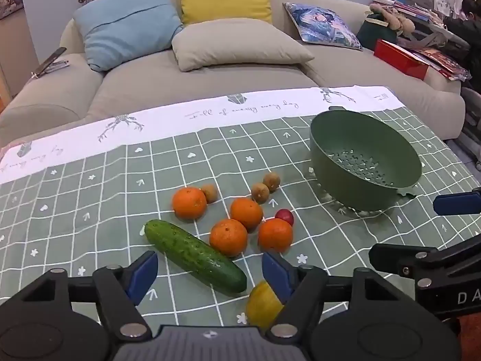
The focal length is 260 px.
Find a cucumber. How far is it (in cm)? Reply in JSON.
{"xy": [209, 266], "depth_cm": 27.0}
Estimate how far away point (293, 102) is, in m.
0.585
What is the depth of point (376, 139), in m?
0.388
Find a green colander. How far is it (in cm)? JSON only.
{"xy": [364, 162], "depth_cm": 41.7}
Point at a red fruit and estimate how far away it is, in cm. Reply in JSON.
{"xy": [286, 215], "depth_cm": 32.6}
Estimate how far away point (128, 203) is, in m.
0.378
